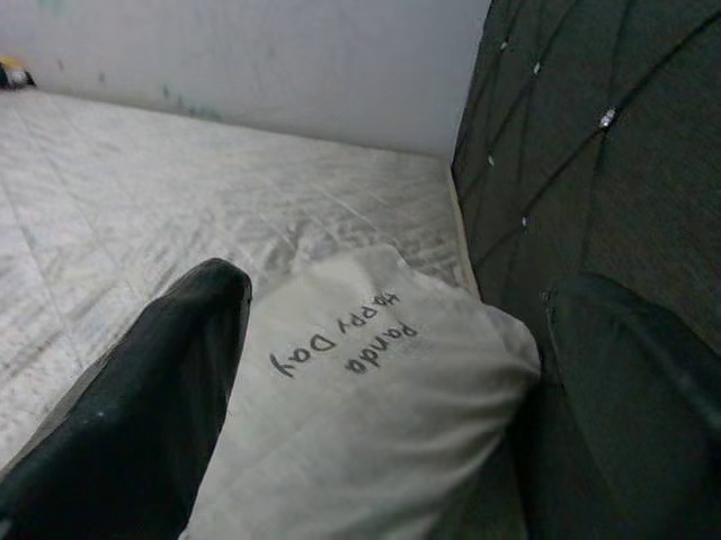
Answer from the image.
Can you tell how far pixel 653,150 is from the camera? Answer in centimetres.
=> Its depth is about 36.3 cm.
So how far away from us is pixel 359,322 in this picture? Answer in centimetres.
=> It's roughly 43.9 cm from the lens.
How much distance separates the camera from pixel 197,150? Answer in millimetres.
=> Approximately 1151 mm.
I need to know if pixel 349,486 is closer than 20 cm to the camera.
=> No
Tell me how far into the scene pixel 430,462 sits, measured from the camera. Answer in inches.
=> Roughly 14.1 in from the viewpoint.
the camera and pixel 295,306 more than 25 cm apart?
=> Yes
